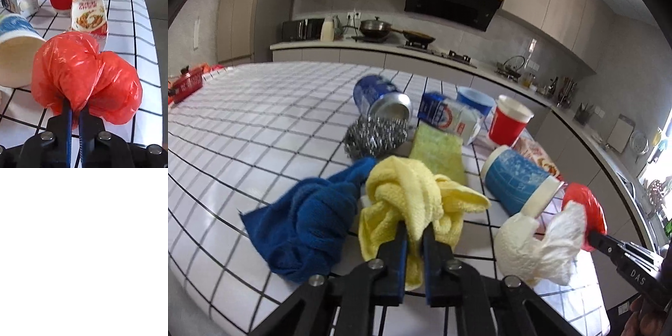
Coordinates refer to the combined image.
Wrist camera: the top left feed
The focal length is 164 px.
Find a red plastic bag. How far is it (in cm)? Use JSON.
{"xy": [79, 74], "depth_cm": 11.4}
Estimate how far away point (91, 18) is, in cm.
22.2
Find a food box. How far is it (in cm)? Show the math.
Pixel: (89, 15)
Endpoints: (71, 22), (106, 20)
Size in pixels = √((106 − 71)² + (22 − 20)²) = 35 px
Physical size ≈ 4.9 cm
Depth = focal length × physical size ÷ size in pixels = 164 × 4.9 ÷ 35 = 23.0 cm
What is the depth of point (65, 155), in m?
0.069
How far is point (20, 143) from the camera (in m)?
0.140
